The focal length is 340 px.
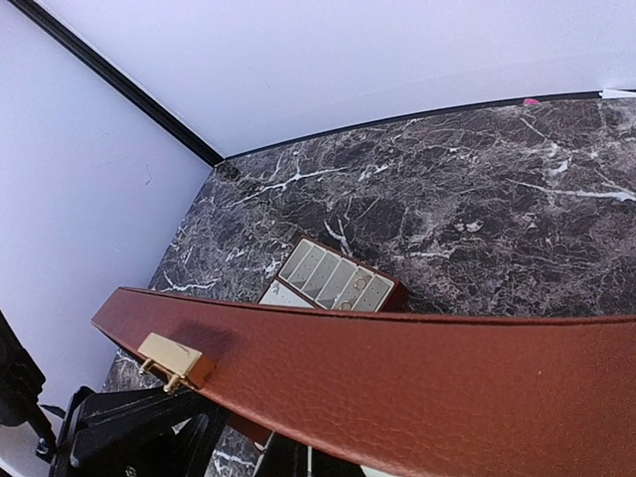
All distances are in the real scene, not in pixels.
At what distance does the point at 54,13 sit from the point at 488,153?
2.906ft

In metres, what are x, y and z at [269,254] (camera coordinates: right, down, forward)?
(-0.055, 0.022, 0.473)

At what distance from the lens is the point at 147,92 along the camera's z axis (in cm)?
69.3

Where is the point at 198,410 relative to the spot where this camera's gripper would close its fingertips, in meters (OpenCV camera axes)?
(-0.048, 0.022, 0.035)

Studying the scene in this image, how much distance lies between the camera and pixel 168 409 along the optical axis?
0.402ft

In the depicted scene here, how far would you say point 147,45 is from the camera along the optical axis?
1.760 ft

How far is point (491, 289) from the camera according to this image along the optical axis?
25.3 centimetres

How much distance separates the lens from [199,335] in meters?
0.096

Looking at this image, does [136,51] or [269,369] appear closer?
[269,369]

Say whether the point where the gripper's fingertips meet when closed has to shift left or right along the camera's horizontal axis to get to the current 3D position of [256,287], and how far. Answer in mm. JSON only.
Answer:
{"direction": "left", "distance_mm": 71}

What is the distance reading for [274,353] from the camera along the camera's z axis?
0.076 metres

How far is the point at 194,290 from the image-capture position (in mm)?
556

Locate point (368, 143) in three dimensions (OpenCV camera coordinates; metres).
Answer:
(0.083, -0.135, 0.463)

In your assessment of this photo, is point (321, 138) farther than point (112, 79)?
No

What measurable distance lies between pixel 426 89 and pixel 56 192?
73.6 centimetres

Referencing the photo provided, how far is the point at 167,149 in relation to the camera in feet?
2.546

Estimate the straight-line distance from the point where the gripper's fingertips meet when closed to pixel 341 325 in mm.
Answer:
40

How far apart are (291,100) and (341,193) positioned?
0.216 m

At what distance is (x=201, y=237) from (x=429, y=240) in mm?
464

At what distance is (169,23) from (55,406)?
840 millimetres

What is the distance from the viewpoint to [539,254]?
238 mm

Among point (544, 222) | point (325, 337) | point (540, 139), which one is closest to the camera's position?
point (325, 337)

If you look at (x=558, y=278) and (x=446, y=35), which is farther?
(x=446, y=35)

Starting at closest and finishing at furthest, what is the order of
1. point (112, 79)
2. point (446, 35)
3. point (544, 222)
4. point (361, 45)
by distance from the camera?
1. point (544, 222)
2. point (446, 35)
3. point (361, 45)
4. point (112, 79)

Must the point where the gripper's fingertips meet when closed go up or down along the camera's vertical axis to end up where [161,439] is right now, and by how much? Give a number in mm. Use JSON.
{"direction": "down", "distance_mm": 40}

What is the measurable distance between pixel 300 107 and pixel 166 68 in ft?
0.977

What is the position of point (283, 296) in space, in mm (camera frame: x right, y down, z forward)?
(-28, 64, 375)
